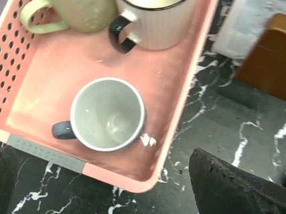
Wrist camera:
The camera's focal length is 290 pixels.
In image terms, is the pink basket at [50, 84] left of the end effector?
yes
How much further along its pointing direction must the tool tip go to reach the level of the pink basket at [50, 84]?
18.8 cm
